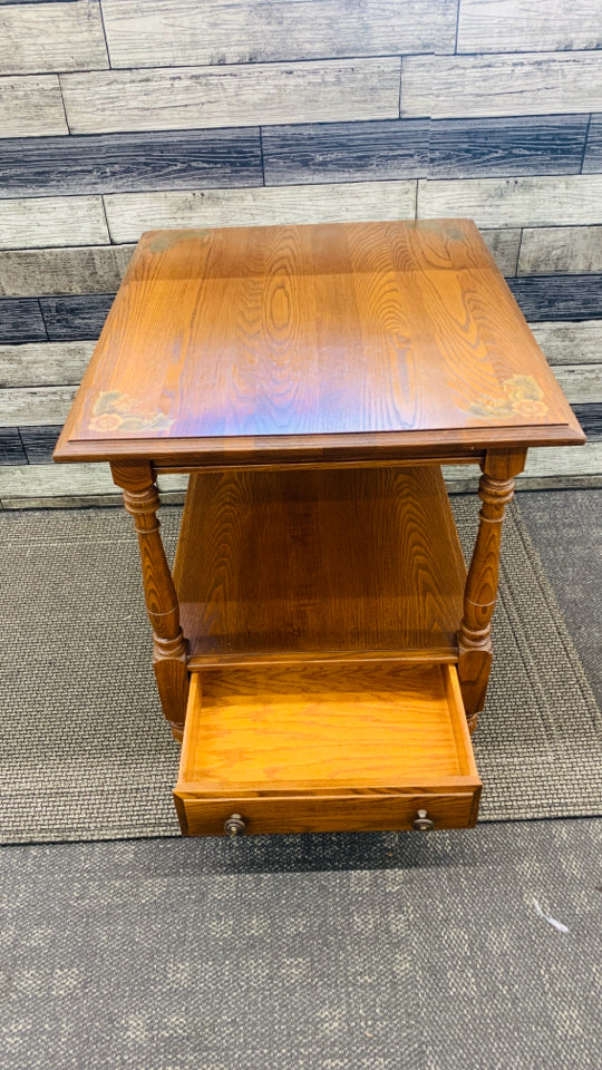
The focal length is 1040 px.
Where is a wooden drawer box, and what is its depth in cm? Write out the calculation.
Position in the image: (326, 749)
Edge pixels: (183, 754), (471, 745)
Size in pixels = sqrt((471 - 183)^2 + (754 - 745)^2) = 288 px
True size: about 38.9 cm
Distance = focal length * true size / size in pixels = 1040 * 38.9 / 288 = 140.5 cm
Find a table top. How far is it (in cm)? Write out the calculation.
Position in the image: (313, 349)
Edge pixels: (90, 362), (536, 344)
Size in pixels = sqrt((536 - 90)^2 + (362 - 344)^2) = 446 px
True size: about 58.8 cm
Distance = focal length * true size / size in pixels = 1040 * 58.8 / 446 = 137.1 cm
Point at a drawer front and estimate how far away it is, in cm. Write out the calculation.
Position in the image: (326, 813)
Edge pixels: (178, 817), (477, 808)
Size in pixels = sqrt((477 - 178)^2 + (817 - 808)^2) = 299 px
True size: about 37.6 cm
Distance = focal length * true size / size in pixels = 1040 * 37.6 / 299 = 130.8 cm
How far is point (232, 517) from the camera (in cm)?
166.0
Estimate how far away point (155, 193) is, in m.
1.760
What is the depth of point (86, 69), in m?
1.648
